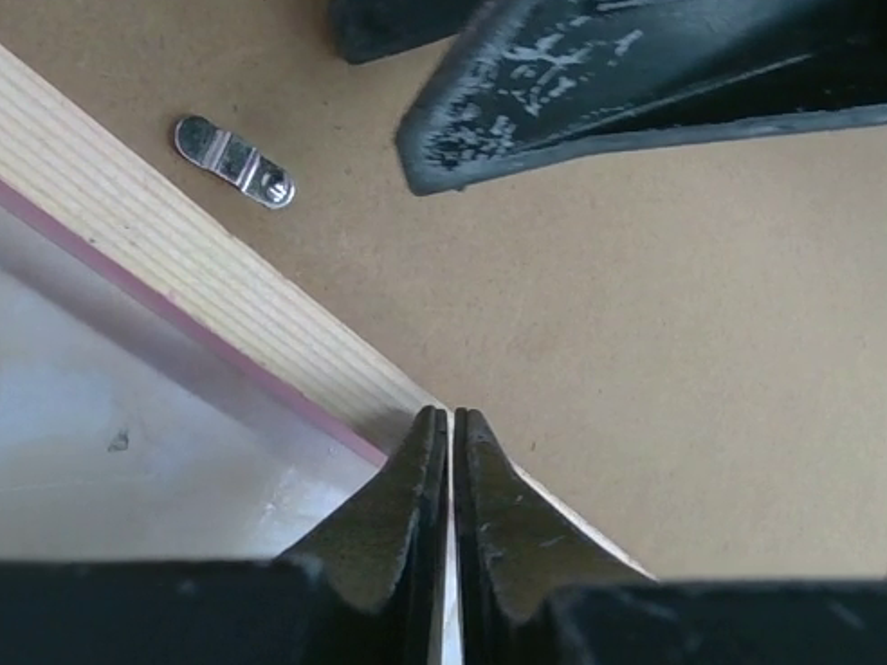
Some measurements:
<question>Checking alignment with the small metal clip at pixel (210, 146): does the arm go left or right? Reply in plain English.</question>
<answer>To line up with the small metal clip at pixel (210, 146), the gripper must shift left.</answer>
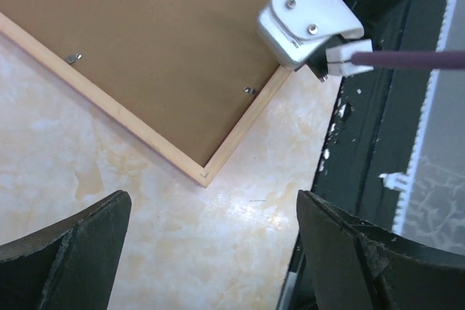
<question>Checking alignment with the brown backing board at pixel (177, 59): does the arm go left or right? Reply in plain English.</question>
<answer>To line up with the brown backing board at pixel (177, 59), the gripper must shift left.</answer>
